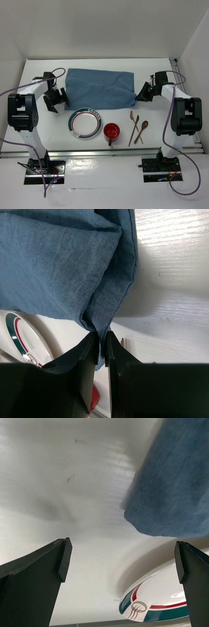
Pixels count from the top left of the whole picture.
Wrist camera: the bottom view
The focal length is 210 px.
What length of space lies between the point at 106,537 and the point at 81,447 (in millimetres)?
85

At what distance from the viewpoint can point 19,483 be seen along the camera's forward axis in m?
0.134

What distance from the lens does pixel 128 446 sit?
0.123m

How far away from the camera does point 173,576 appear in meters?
0.260

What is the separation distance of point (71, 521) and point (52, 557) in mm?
41

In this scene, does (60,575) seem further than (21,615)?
Yes

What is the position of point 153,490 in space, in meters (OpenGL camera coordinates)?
(0.033, 0.021, -0.138)

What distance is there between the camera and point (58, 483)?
0.451 ft

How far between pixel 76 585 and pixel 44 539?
0.090m

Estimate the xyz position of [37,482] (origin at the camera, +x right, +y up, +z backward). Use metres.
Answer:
(-0.041, 0.025, -0.135)

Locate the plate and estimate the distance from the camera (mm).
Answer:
(167,592), 296 mm

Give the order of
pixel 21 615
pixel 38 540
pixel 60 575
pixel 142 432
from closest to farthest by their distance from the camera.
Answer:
pixel 21 615
pixel 142 432
pixel 60 575
pixel 38 540

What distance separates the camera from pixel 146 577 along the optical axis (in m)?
0.209

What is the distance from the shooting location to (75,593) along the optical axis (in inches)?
10.15

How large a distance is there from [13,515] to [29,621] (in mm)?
77

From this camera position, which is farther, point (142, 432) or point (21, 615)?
point (142, 432)

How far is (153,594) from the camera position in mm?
295

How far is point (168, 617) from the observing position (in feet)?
1.064
